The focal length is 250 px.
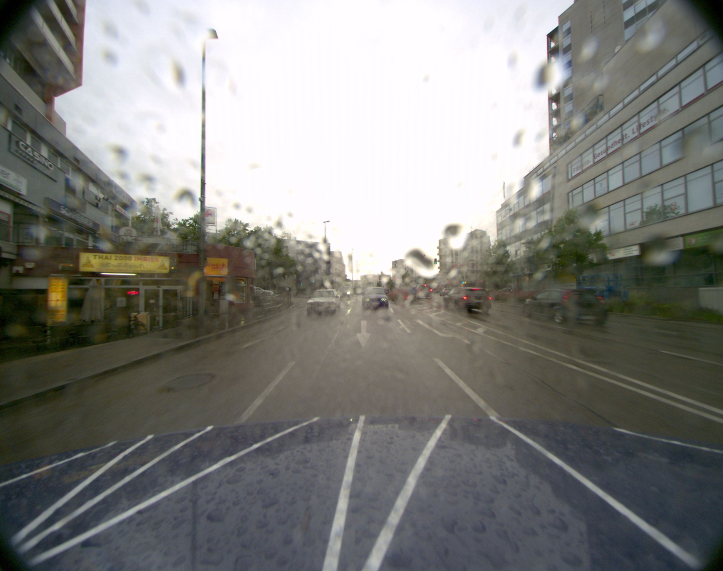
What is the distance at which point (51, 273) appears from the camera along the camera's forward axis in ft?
34.0

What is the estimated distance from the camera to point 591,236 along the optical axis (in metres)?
23.5

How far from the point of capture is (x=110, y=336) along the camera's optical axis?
9550mm

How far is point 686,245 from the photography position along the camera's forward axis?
1869cm

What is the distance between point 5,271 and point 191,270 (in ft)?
19.4

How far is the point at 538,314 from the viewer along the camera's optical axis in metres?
11.5

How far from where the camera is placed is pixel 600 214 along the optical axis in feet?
87.4

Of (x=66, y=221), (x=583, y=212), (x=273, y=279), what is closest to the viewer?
(x=66, y=221)

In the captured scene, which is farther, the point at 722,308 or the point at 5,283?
the point at 722,308

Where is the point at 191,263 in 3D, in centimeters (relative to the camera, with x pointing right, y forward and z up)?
(-845, 1250, 124)

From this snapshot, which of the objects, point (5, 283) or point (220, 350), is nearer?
point (220, 350)

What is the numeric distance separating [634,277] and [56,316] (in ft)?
136

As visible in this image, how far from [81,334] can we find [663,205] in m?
36.9

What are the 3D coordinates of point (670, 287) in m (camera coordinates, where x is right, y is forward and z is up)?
(25.77, 21.26, 0.04)

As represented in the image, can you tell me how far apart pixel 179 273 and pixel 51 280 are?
4.30 metres

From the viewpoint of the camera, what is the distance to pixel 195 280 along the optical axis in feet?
41.2

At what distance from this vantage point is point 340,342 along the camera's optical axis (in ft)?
24.9

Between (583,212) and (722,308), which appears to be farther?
(583,212)

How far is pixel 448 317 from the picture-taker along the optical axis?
42.1ft

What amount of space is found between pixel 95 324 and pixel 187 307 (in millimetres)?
3218

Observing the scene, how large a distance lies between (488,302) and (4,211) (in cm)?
2318

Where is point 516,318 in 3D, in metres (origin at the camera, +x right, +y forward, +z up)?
(7.54, 12.50, -1.49)

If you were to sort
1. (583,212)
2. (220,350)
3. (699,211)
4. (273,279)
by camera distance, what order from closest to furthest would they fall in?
(220,350)
(699,211)
(583,212)
(273,279)
